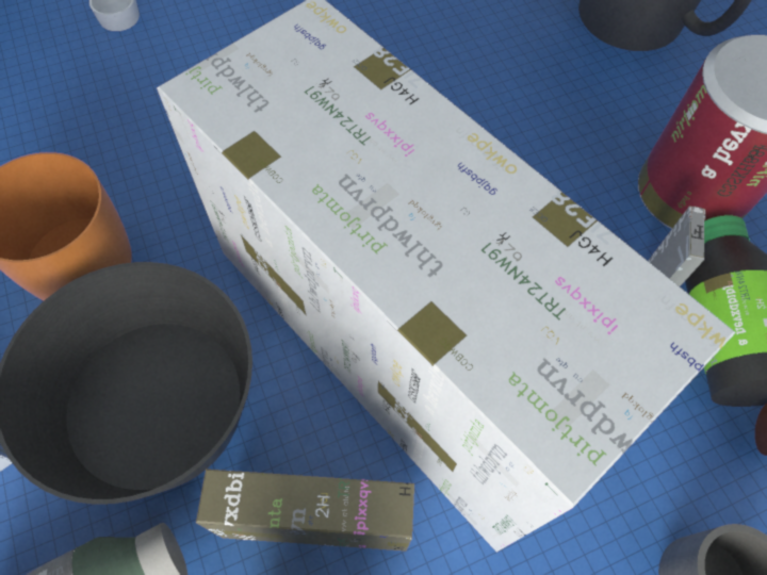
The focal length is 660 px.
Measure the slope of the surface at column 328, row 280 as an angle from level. around 90°
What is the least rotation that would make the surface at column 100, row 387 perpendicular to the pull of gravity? around 0°
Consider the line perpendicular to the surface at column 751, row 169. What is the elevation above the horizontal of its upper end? around 0°
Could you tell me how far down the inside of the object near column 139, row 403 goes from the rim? around 0.050m
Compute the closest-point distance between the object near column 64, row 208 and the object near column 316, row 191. around 0.055m
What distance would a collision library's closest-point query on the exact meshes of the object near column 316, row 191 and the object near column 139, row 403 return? around 0.024m
